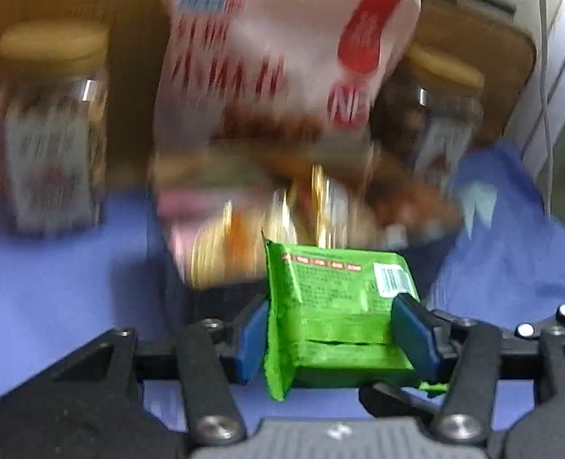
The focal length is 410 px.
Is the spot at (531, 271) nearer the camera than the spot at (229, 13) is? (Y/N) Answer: N
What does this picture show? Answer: A black robotic gripper holds a green packet in front of a box of snacks, with jars and a large pink bag behind it on a blue surface.
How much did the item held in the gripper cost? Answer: Can't tell from the photo.
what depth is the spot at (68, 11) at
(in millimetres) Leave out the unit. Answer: 278
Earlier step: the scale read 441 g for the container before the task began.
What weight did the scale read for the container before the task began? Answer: The scale read 441 g.
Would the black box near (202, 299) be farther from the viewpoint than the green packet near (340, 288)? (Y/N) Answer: Y
